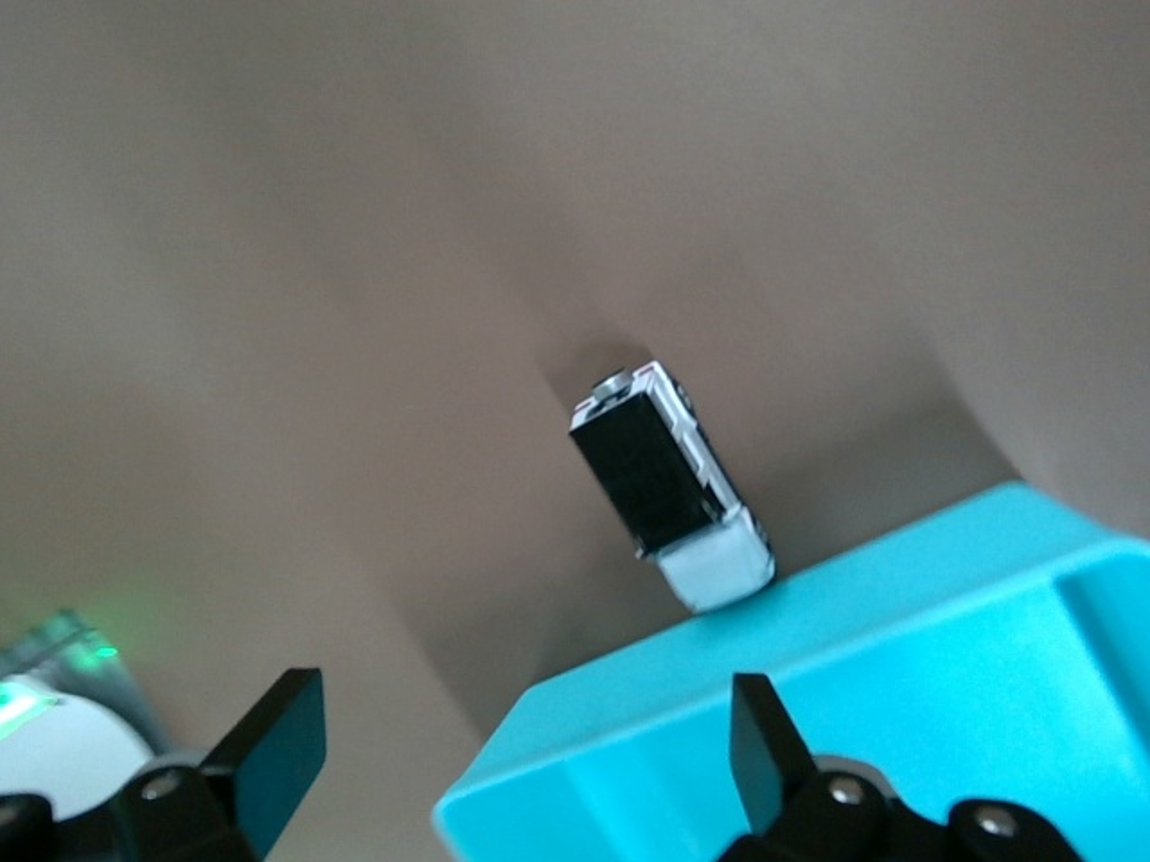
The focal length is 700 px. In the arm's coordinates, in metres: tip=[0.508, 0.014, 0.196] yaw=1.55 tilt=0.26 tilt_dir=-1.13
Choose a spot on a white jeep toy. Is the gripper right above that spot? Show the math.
White jeep toy: pixel (669, 489)
Spot straight below the gripper: (628, 496)
Error right in the picture: about 0.018 m
Error up in the picture: about 0.004 m
Picture right, in the arm's axes = (cos(yaw), sin(yaw)) = (cos(1.55), sin(1.55)) = (0.021, 1.000)
Picture up, in the arm's axes = (-sin(yaw), cos(yaw)) = (-1.000, 0.021)
Move = error right * picture right + error up * picture up = 0.018 * (0.021, 1.000) + 0.004 * (-1.000, 0.021) = (-0.004, 0.018) m
New position = tip + move = (0.508, 0.014) + (-0.004, 0.018) = (0.504, 0.032) m
Length of the move = sqrt((-0.004)^2 + 0.018^2) = 0.018 m
Lined up (within 0.02 m)? 0.018 < 0.02, so yes
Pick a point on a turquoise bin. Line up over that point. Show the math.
Turquoise bin: pixel (935, 665)
Spot straight below the gripper: (628, 496)
Error right in the picture: about 0.143 m
Error up in the picture: about -0.090 m
Picture right, in the arm's axes = (cos(yaw), sin(yaw)) = (cos(1.55), sin(1.55)) = (0.021, 1.000)
Picture up, in the arm's axes = (-sin(yaw), cos(yaw)) = (-1.000, 0.021)
Move = error right * picture right + error up * picture up = 0.143 * (0.021, 1.000) + (-0.090) * (-1.000, 0.021) = (0.093, 0.141) m
New position = tip + move = (0.508, 0.014) + (0.093, 0.141) = (0.601, 0.155) m
Length of the move = sqrt(0.093^2 + 0.141^2) = 0.169 m
Lined up to begin with (within 0.02 m)? 0.169 >= 0.02, so no
